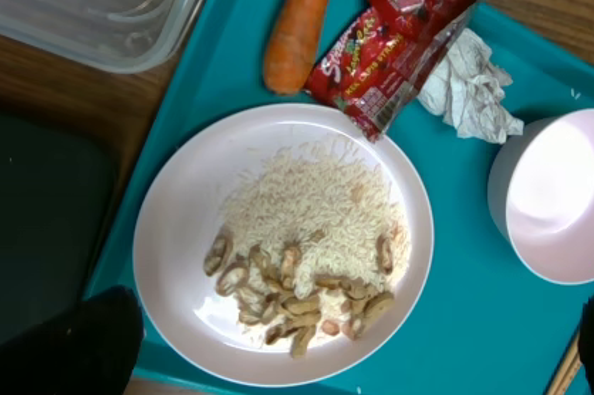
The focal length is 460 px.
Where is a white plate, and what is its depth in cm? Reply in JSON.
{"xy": [179, 220], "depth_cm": 28.0}
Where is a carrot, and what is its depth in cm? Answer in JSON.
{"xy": [290, 49], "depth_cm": 26.0}
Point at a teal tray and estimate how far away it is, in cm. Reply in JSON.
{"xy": [456, 358], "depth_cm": 35.6}
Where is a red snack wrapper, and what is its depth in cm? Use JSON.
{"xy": [368, 77], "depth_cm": 28.5}
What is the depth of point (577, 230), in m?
0.35
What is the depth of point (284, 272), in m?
0.29
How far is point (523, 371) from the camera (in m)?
0.38
